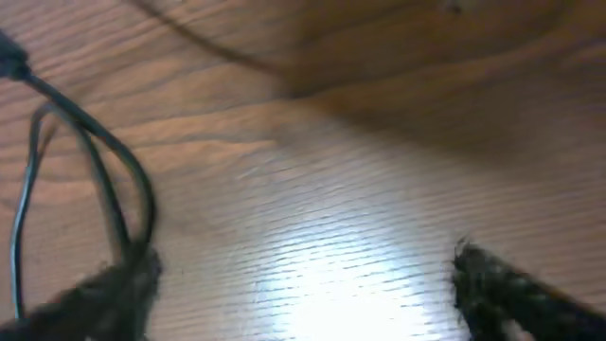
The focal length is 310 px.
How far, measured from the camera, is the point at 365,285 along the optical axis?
0.551 ft

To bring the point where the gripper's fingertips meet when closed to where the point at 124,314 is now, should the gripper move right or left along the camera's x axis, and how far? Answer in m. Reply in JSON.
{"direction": "left", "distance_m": 0.048}

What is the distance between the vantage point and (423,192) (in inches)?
6.15

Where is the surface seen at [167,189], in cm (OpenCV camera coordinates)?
(-8.2, 1.3, 18.8)

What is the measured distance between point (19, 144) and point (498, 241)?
0.991 feet

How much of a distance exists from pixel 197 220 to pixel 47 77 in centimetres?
13.8

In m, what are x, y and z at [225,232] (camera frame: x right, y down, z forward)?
(-0.044, 0.038, 0.183)

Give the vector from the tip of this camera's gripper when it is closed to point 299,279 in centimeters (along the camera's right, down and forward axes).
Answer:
(0.0, 2.9, 8.1)

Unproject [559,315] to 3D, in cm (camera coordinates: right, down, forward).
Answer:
(5.1, 2.9, 6.0)

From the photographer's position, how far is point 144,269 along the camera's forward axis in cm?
9.0

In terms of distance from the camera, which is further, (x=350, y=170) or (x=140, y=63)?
(x=140, y=63)

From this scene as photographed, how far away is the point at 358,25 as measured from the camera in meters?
0.154

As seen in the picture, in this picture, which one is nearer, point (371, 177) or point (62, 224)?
point (371, 177)

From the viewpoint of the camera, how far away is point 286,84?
165 mm

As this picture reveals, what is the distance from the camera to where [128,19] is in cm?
18.2

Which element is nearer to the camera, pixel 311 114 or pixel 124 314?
pixel 124 314

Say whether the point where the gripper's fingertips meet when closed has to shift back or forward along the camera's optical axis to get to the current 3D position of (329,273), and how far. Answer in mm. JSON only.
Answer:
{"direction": "forward", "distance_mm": 77}

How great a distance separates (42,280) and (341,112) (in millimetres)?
241

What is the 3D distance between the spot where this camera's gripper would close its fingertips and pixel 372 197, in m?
0.080

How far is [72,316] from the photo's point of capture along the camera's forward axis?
0.063m

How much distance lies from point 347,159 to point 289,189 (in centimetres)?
3.6

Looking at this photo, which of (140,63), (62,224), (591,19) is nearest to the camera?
(591,19)

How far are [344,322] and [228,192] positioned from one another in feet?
0.324

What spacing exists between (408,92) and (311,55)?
5.3cm

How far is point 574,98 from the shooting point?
0.138 meters

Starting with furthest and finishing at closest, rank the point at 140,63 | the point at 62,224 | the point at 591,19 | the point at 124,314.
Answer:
the point at 62,224
the point at 140,63
the point at 591,19
the point at 124,314

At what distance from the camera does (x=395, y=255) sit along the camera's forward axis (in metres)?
0.163
